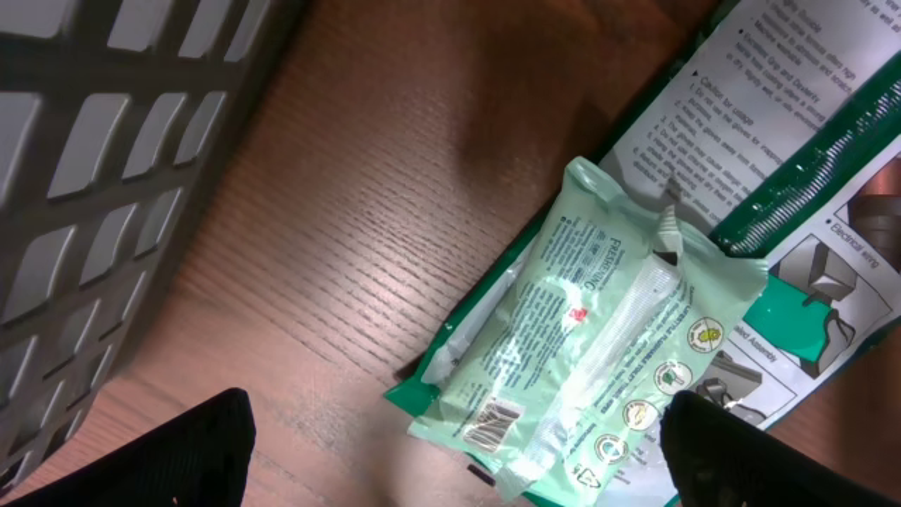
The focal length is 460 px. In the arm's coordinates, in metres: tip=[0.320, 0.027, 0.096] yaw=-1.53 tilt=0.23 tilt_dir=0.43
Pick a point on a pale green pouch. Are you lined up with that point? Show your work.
Pale green pouch: pixel (611, 323)
Going straight down, the gripper lands at: (474, 271)
Gap right in the image ~ 0.051 m
Gap up in the image ~ -0.007 m
Image right, in the arm's axes = (cos(yaw), sin(yaw)) = (cos(-1.53), sin(-1.53)) = (0.041, -0.999)
Image up, in the arm's axes = (-sin(yaw), cos(yaw)) = (0.999, 0.041)
Move = gap right * image right + gap up * image up = 0.051 * (0.041, -0.999) + (-0.007) * (0.999, 0.041) = (-0.005, -0.051) m
Target = tip + move = (0.320, 0.027) + (-0.005, -0.051) = (0.315, -0.024) m
Distance to move = sqrt((-0.005)**2 + (-0.051)**2) = 0.051 m
Lined up (within 0.02 m)? 0.051 >= 0.02, so no
